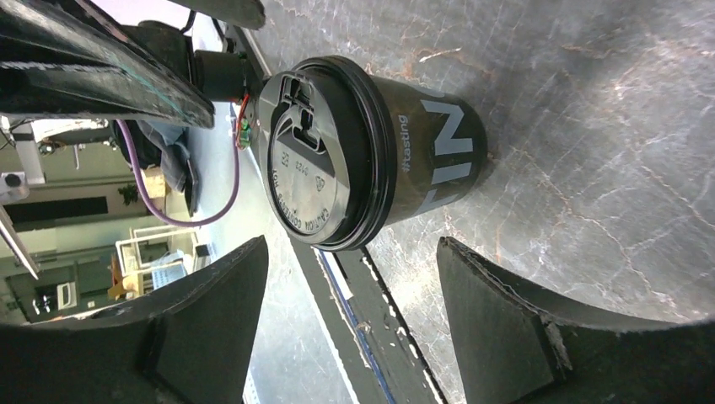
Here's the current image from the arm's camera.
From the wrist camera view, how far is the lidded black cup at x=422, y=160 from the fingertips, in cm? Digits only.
4.7

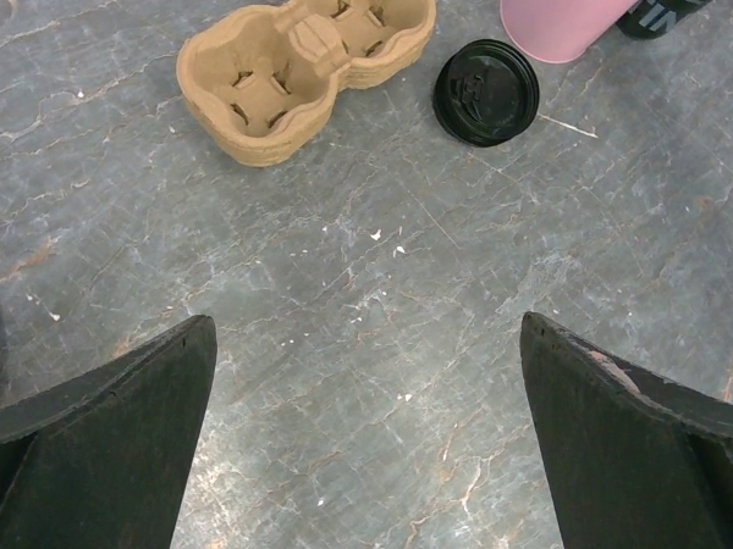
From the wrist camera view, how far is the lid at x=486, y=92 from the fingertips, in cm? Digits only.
39.0

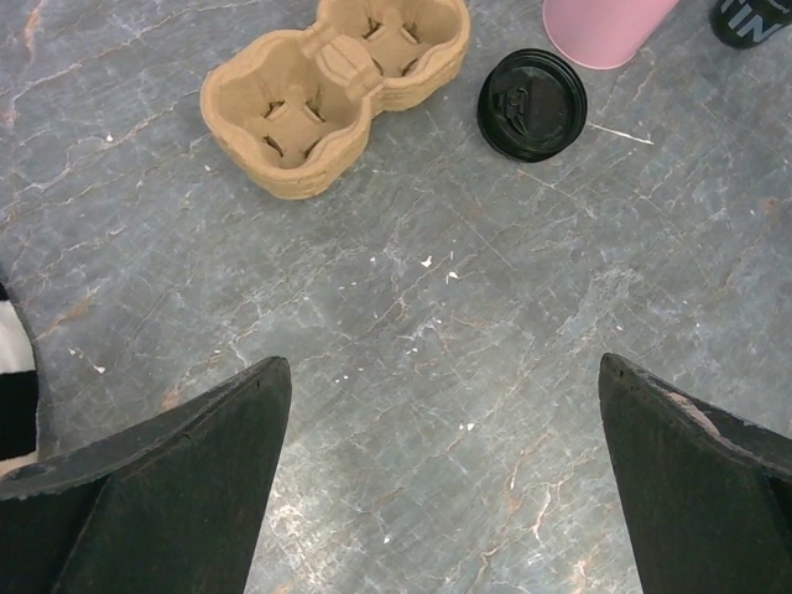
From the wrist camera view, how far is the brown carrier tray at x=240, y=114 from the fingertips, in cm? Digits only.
33.9

